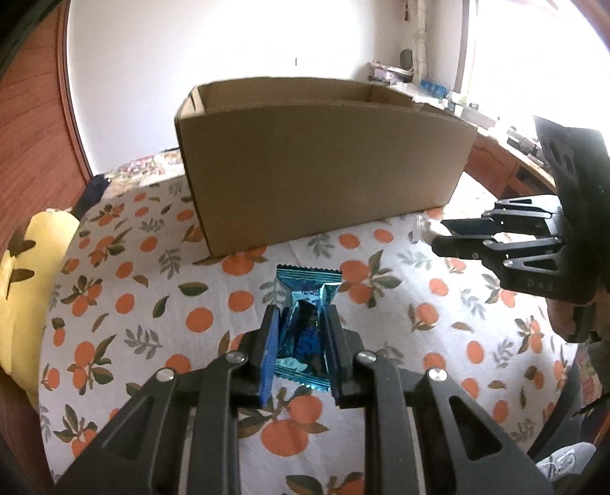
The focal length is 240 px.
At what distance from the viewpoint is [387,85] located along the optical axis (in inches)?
59.95

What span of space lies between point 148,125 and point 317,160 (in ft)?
6.364

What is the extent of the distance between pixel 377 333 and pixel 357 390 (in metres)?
0.097

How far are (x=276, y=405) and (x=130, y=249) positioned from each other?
0.203 m

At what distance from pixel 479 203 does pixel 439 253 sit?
23.4cm

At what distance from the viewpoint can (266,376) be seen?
2.80 inches

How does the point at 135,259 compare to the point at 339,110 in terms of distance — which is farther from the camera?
the point at 135,259

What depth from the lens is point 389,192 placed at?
213 millimetres

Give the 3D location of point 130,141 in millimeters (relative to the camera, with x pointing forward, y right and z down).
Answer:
(1344, -1387, -898)

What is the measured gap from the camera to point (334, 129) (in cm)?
14.2

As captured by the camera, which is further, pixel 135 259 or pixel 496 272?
pixel 135 259

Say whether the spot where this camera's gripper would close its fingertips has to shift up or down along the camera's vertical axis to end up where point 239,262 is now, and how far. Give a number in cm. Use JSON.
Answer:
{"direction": "up", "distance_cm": 2.7}

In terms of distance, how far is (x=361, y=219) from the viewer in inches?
8.95

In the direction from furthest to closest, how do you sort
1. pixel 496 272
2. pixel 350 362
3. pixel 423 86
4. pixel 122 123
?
pixel 423 86 → pixel 122 123 → pixel 496 272 → pixel 350 362

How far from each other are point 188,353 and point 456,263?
251 mm

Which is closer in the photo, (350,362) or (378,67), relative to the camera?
(350,362)

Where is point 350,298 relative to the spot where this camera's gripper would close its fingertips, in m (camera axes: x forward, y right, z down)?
(0.043, 0.036, 0.000)

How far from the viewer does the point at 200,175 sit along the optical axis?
13.3cm

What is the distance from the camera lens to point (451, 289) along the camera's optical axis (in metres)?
0.182

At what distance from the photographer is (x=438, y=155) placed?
19.6 centimetres

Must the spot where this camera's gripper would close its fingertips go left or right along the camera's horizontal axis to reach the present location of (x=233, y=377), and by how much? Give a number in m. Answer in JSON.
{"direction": "left", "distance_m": 0.023}

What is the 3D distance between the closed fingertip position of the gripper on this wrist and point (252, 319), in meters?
0.046

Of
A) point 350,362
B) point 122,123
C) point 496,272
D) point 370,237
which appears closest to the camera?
point 350,362

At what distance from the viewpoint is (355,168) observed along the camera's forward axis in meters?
0.175

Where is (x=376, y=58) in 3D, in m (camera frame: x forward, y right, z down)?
(1.547, 0.688, -1.818)

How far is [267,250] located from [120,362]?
0.515 feet

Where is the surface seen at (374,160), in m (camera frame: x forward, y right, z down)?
(0.175, 0.058, -0.075)
